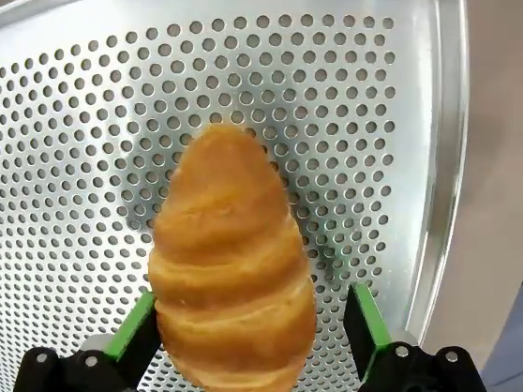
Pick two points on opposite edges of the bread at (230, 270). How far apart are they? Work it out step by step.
True span ≈ 5.6 cm
Endpoints: (152, 285), (305, 256)
Apparent span = √((305 - 152)² + (285 - 256)²) = 156 px
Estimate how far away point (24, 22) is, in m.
0.106
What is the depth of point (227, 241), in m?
0.106
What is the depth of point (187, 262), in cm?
10.9
